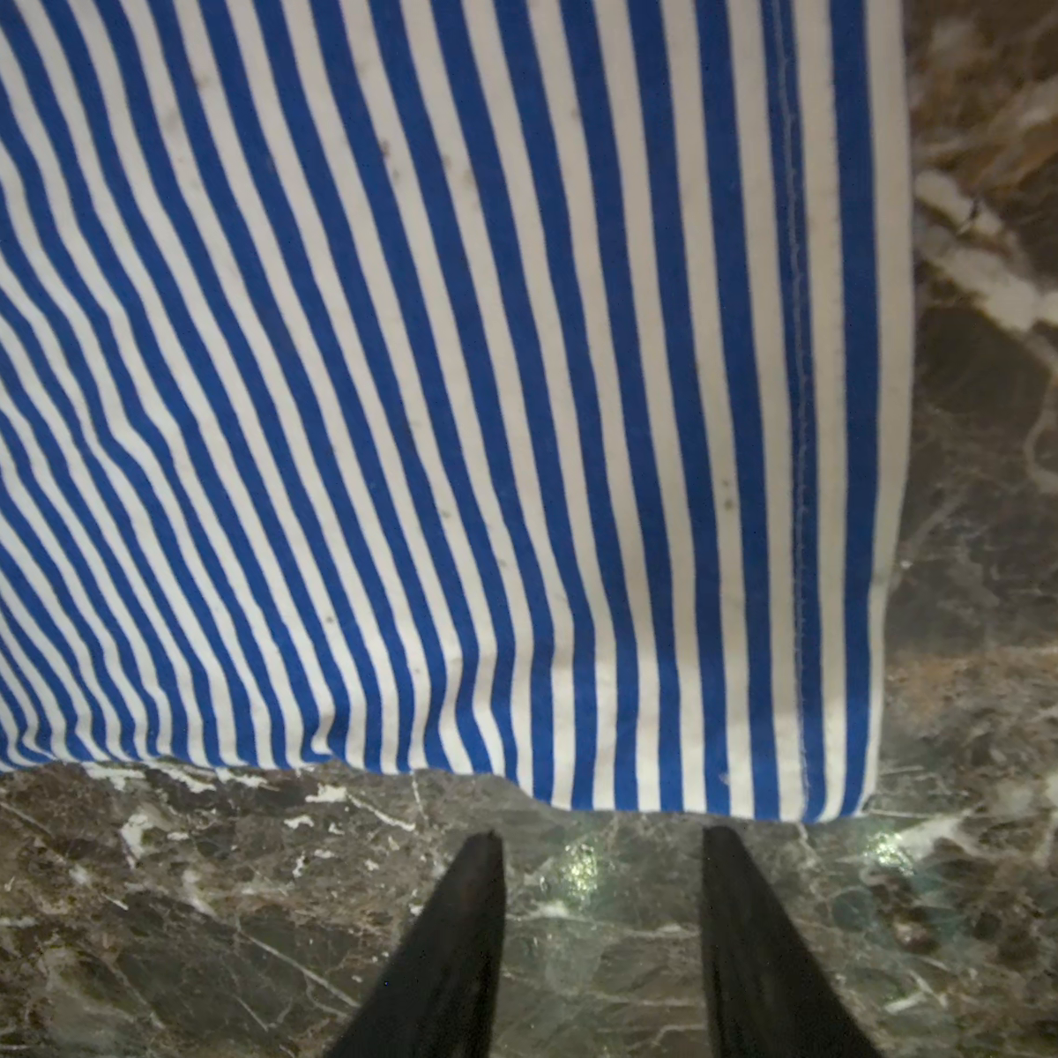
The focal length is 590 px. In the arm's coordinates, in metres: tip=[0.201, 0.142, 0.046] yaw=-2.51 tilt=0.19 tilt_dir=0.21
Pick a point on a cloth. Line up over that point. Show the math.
Cloth: at (335, 358)
Spot straight below the gripper: (634, 706)
Gap right in the image ≈ -0.059 m
Gap up in the image ≈ 0.067 m
Image right, in the arm's axes = (cos(yaw), sin(yaw)) = (cos(-2.51), sin(-2.51)) = (-0.807, -0.590)
Image up, in the arm's axes = (-sin(yaw), cos(yaw)) = (0.590, -0.807)
Move = gap right × image right + gap up × image up = -0.059 × (-0.807, -0.590) + 0.067 × (0.590, -0.807) = (0.087, -0.019) m
Goal = tip + move = (0.201, 0.142) + (0.087, -0.019) = (0.288, 0.123) m
Distance to move = √(0.087² + (-0.019)²) = 0.089 m
Already lined up (within 0.02 m)? 0.089 ≥ 0.02, so no
